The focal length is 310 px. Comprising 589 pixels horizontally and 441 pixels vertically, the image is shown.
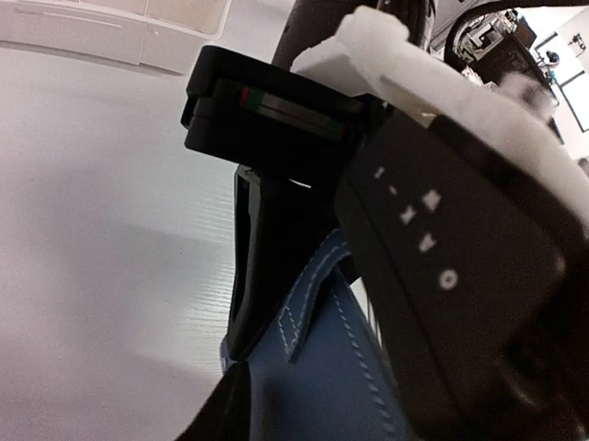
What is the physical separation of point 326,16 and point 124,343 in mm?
228

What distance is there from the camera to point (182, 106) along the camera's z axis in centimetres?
28.2

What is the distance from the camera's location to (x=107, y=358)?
180 mm

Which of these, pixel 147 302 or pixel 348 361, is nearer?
pixel 348 361

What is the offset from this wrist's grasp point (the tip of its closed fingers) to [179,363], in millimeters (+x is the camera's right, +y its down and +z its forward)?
(-77, 56, 111)

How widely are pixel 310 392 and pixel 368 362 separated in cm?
2.2

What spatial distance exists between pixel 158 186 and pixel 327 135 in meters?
0.194

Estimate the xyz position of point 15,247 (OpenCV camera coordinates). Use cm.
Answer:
(-19.9, 2.4, 17.1)

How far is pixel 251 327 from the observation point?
10.8 cm

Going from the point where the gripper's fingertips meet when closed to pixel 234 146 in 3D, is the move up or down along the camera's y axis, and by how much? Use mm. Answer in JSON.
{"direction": "up", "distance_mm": 71}

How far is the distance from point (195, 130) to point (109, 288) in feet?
0.572

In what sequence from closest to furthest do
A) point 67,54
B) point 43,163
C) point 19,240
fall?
point 19,240 → point 43,163 → point 67,54

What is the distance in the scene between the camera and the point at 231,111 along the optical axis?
0.262ft

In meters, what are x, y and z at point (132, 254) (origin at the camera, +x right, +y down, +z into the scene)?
(-0.116, 0.030, 0.216)

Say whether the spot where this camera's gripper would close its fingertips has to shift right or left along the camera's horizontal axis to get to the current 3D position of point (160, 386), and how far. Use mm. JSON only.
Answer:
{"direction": "left", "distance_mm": 90}

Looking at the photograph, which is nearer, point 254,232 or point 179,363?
point 254,232

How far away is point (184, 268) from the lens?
0.761 feet

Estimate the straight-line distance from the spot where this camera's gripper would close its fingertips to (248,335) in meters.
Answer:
0.023

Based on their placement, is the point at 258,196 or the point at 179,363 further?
the point at 179,363

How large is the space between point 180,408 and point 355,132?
217 mm

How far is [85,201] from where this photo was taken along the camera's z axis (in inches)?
8.26

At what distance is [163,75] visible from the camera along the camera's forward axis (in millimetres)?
283

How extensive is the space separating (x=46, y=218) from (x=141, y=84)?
0.156 m

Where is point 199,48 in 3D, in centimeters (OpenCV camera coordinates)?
(-8.1, -15.6, 25.7)

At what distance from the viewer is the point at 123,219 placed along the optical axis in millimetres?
221

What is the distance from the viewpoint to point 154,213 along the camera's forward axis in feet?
0.771

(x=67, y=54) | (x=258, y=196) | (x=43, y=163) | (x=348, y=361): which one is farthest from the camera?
(x=67, y=54)
